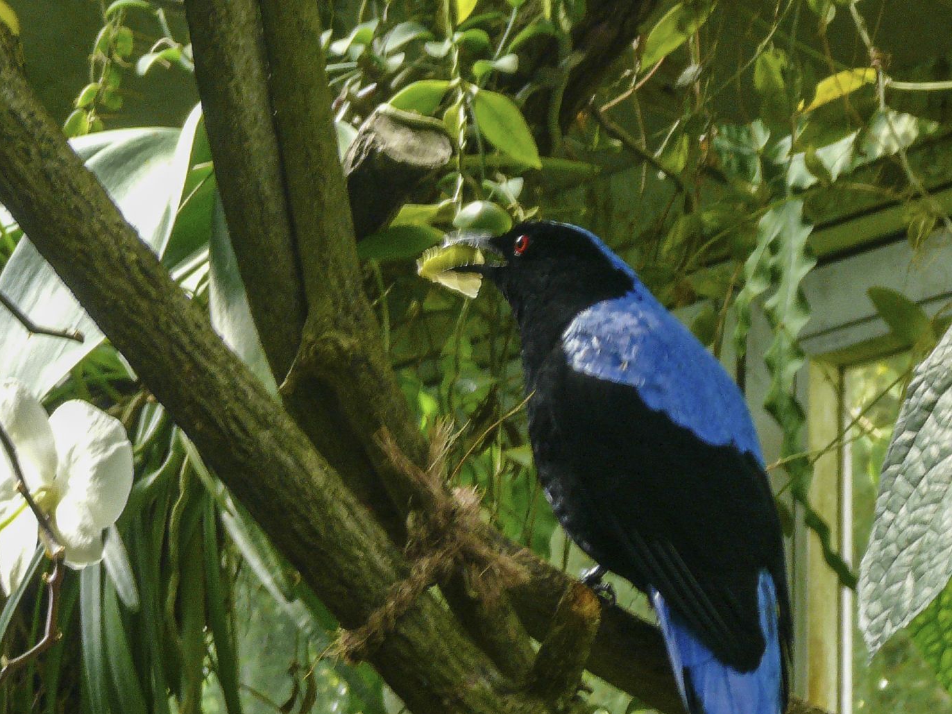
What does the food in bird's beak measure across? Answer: 2.2 cm.
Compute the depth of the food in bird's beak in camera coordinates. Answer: 68.3 cm.
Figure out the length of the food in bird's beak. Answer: 3.2 cm.
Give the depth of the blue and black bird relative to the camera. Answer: 61.0 cm.
